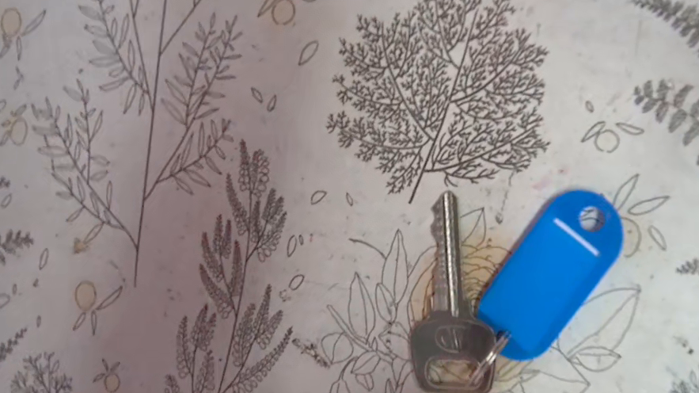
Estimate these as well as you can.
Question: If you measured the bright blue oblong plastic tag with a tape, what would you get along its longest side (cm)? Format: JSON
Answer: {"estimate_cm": 4}

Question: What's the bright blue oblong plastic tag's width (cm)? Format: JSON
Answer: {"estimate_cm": 2}

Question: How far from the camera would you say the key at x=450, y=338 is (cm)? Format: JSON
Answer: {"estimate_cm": 15}

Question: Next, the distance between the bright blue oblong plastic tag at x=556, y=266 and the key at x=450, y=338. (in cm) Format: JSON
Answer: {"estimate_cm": 3}

